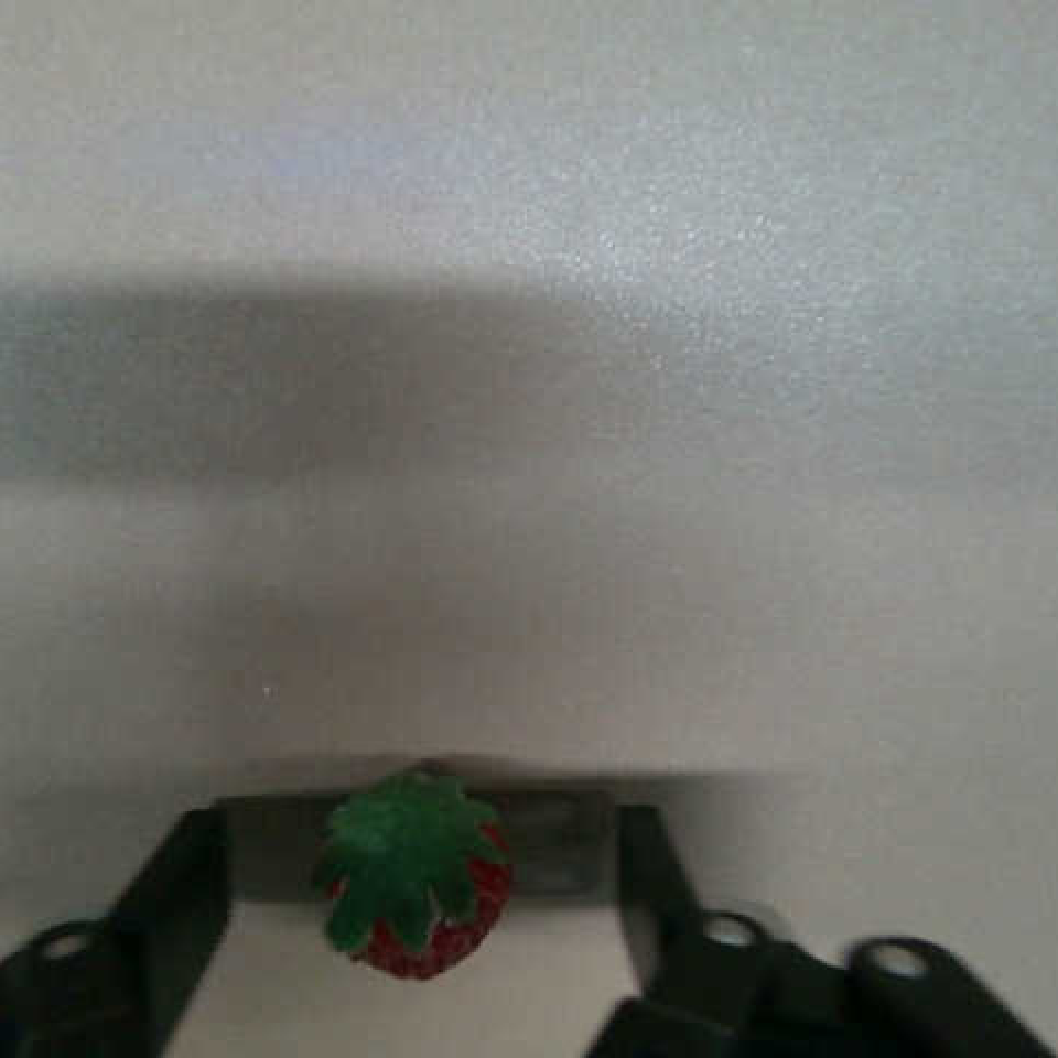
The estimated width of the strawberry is 3.0 cm.
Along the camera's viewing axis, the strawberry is 13.1 cm out.
